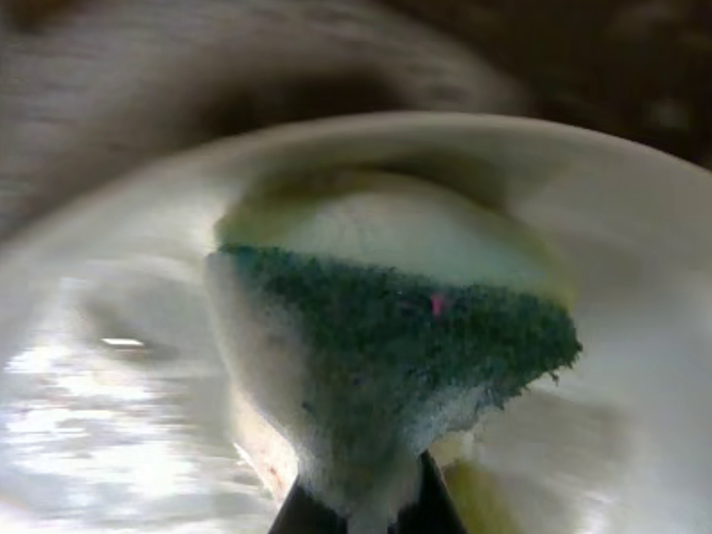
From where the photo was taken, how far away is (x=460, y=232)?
3.31 inches

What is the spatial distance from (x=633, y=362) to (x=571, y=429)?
0.68 inches

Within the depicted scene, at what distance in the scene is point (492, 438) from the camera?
0.356 ft

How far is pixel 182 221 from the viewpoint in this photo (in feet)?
0.299

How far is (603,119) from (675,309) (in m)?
0.037

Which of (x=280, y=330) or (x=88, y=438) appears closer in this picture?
(x=280, y=330)

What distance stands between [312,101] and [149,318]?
1.71 inches

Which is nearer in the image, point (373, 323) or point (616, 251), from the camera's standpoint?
point (373, 323)

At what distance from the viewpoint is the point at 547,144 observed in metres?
0.094

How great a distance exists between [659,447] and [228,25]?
109 mm

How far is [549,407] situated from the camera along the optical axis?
0.108 metres

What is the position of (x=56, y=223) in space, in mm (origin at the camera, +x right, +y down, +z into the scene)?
(-46, -7, 91)

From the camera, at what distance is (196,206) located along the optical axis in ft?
0.298

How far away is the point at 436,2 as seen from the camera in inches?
3.44

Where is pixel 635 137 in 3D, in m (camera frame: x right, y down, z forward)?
(0.048, -0.022, 0.097)

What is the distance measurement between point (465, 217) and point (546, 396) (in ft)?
0.138

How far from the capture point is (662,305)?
0.102 m

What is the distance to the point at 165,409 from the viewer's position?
0.100 m

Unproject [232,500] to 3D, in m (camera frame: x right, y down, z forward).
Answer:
(-0.022, 0.042, 0.107)

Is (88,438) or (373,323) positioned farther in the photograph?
(88,438)

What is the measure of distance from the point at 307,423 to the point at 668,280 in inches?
2.68
